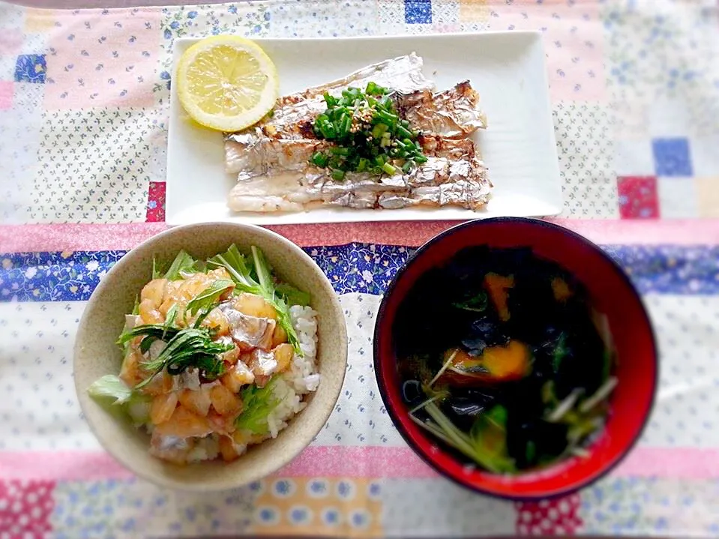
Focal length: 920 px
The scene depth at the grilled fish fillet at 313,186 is 47.6 cm.
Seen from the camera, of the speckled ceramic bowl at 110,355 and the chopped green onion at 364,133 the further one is the chopped green onion.
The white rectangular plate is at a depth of 50.6 cm.
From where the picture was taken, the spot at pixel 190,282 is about 40.4 cm away.
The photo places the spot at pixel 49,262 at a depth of 47.4 cm.
